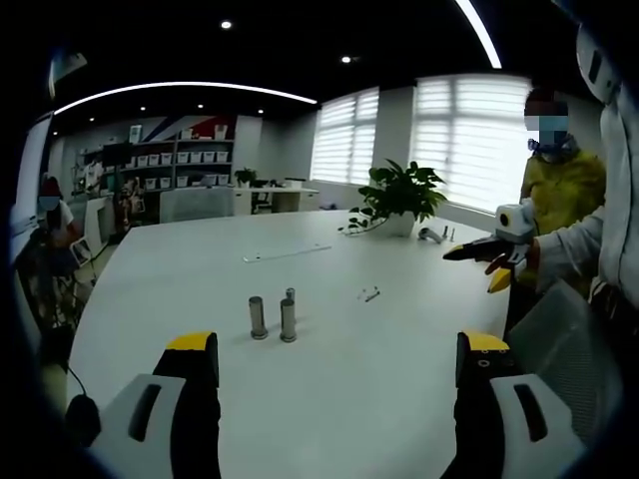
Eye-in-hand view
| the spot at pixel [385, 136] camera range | 273 cm |
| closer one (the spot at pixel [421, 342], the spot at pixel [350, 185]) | The spot at pixel [421, 342] |
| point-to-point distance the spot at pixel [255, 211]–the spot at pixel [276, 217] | 319 cm |
